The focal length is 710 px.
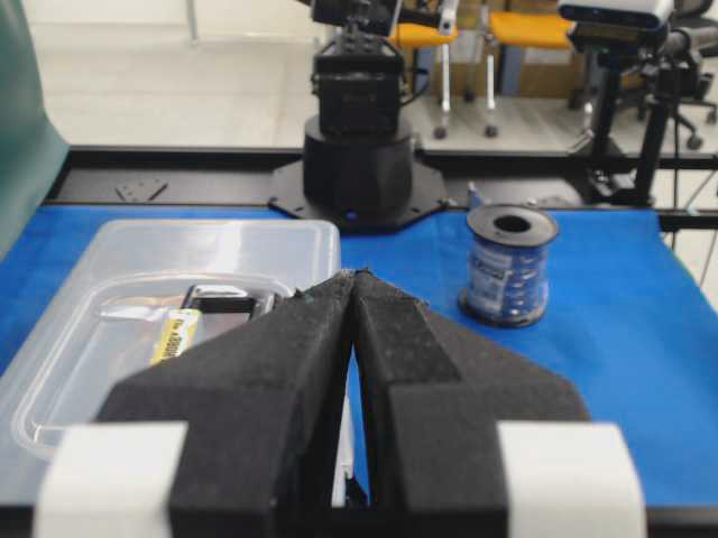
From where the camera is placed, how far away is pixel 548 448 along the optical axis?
5.7 cm

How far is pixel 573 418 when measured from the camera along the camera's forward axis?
60mm

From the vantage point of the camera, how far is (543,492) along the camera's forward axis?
0.177 ft

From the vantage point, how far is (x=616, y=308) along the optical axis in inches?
23.60

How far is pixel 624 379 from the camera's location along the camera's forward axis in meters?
0.100

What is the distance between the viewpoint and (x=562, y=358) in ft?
0.402

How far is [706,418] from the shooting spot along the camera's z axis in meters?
0.088

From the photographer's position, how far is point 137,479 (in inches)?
2.17

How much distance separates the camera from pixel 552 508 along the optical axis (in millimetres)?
53
